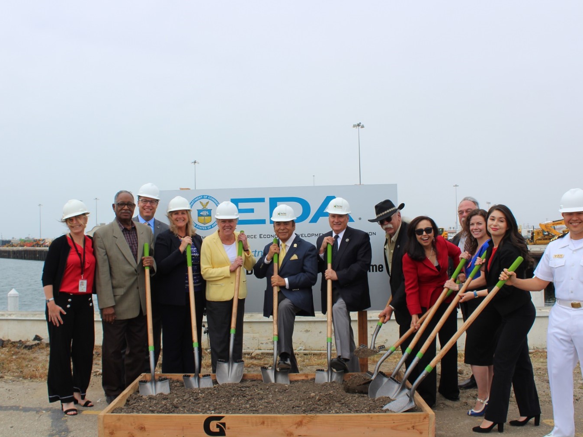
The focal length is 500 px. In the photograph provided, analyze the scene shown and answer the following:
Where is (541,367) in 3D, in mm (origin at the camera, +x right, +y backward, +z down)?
(2962, -5822, 1762)

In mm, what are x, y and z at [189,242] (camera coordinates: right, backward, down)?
(-965, -4715, 226)

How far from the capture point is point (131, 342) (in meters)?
4.75

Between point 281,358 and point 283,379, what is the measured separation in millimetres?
229

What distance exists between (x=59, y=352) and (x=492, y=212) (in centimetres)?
389

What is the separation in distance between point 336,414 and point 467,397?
2.03 metres

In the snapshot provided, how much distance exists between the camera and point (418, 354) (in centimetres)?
397

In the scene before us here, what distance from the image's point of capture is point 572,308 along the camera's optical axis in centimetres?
334

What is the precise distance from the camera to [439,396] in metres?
4.79

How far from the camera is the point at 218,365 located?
4471 millimetres

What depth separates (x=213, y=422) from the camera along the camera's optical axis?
11.3 ft

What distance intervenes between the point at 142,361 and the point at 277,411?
1.75 metres

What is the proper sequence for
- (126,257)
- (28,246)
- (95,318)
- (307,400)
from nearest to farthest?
(307,400) → (126,257) → (95,318) → (28,246)

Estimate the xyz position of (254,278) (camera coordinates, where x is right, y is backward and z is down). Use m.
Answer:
(-0.45, -6.05, 0.73)

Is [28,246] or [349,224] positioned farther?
[28,246]

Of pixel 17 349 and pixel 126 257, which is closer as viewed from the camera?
pixel 126 257

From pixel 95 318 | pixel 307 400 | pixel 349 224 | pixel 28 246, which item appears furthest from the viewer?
pixel 28 246

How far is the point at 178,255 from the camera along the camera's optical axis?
4728mm

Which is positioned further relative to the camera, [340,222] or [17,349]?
[17,349]

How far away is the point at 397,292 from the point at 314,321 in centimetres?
236

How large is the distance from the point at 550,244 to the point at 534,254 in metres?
26.8

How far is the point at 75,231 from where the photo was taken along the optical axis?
14.8 feet

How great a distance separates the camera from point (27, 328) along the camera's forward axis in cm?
713
